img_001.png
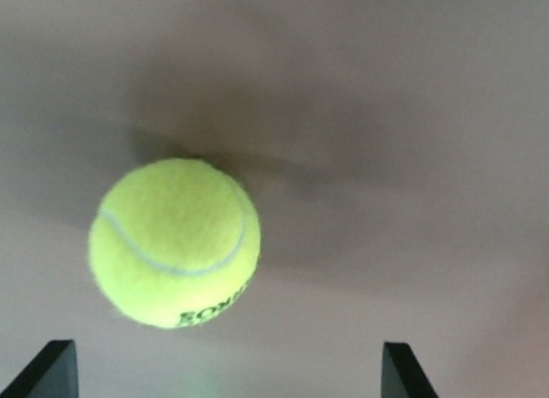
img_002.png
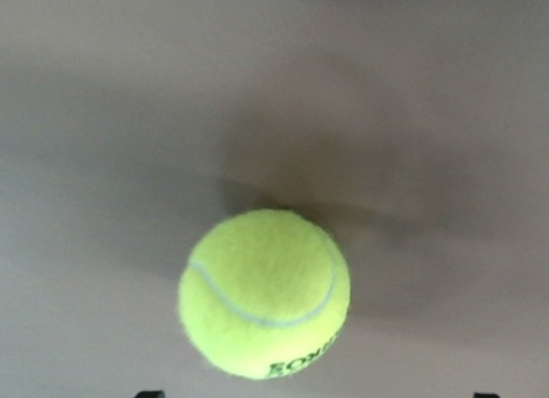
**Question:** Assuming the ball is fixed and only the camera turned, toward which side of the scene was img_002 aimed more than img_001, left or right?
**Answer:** left

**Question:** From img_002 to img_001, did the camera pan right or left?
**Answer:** right

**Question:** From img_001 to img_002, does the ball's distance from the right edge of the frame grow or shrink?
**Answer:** shrink

